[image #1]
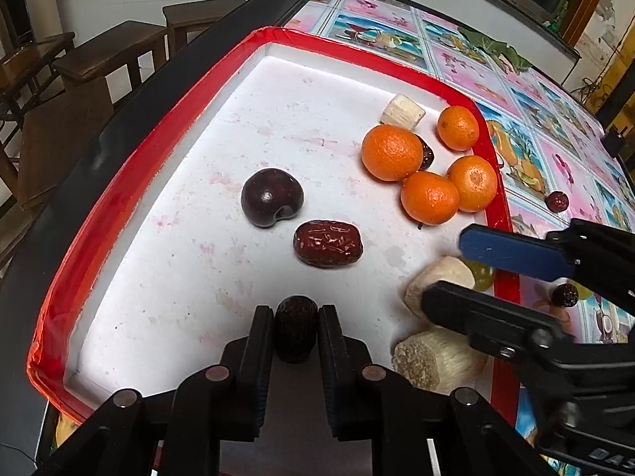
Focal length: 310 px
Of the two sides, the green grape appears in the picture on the right.
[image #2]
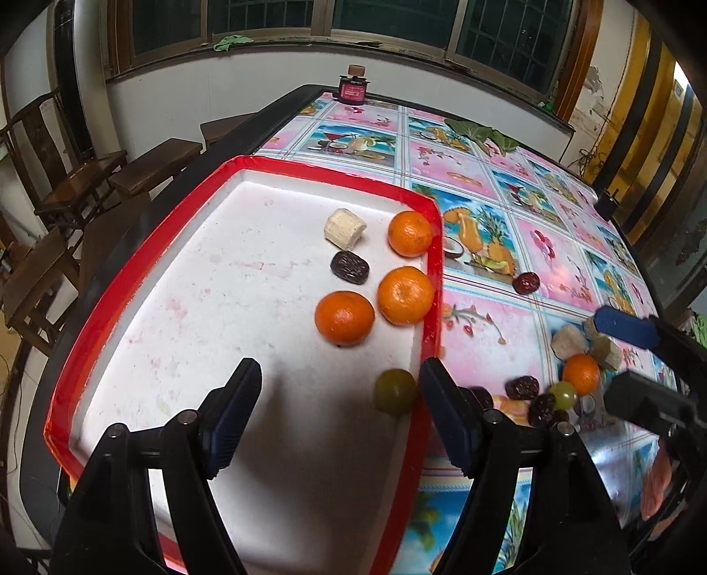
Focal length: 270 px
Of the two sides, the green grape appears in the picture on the right.
